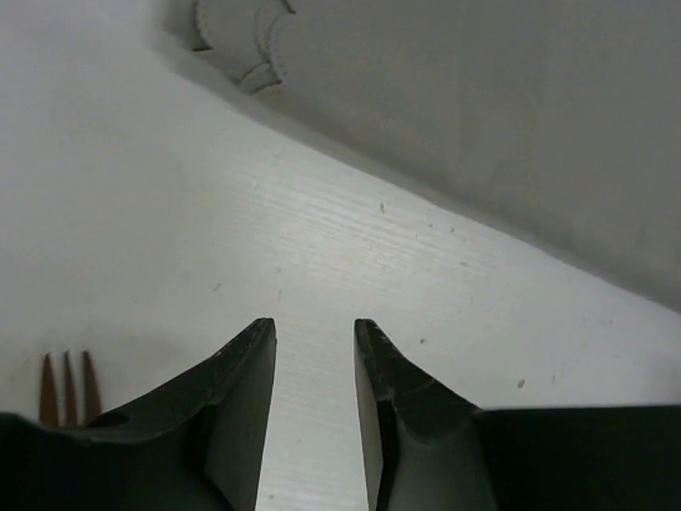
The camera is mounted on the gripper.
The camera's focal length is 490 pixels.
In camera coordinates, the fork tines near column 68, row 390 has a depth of one hundred ninety-seven millimetres.
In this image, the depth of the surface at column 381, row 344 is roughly one hundred seventeen millimetres.
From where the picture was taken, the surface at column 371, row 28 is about two hundred thirty-nine millimetres away.
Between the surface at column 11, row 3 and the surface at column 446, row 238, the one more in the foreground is the surface at column 11, row 3.
